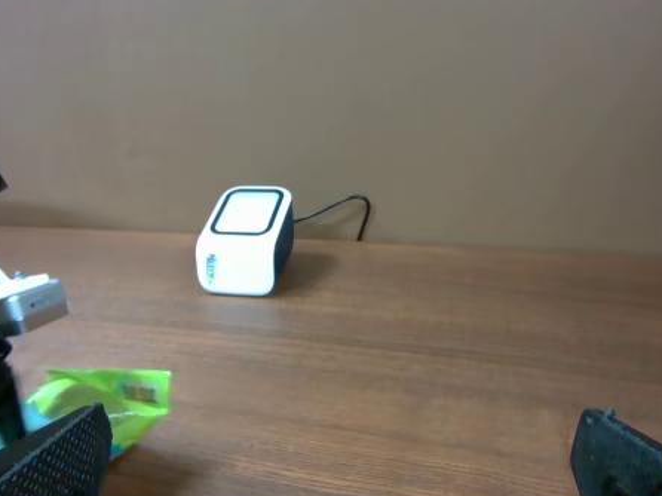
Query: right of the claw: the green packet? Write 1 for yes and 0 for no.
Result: 0
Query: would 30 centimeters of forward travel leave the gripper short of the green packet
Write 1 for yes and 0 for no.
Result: 0
